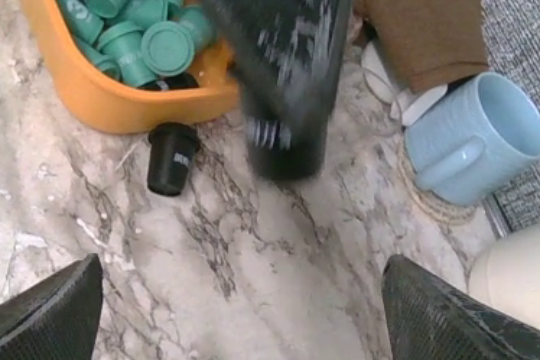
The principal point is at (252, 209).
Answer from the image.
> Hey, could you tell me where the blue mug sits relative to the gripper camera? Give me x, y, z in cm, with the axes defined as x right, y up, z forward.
19.4, 6.2, 47.1
